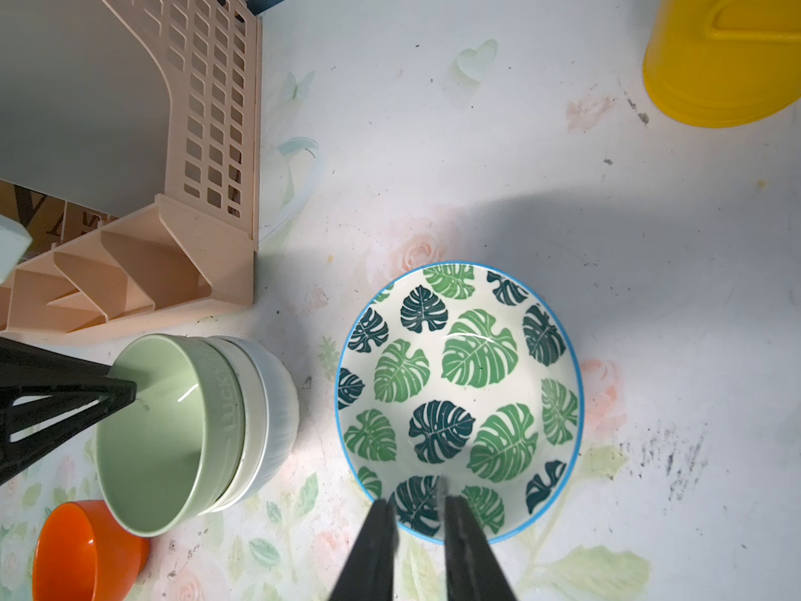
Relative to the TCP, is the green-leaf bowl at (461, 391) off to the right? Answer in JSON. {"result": true}
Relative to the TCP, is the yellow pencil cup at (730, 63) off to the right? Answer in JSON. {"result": true}
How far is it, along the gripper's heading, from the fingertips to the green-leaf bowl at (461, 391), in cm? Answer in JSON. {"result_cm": 10.7}
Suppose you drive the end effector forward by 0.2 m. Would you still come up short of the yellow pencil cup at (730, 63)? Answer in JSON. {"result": false}
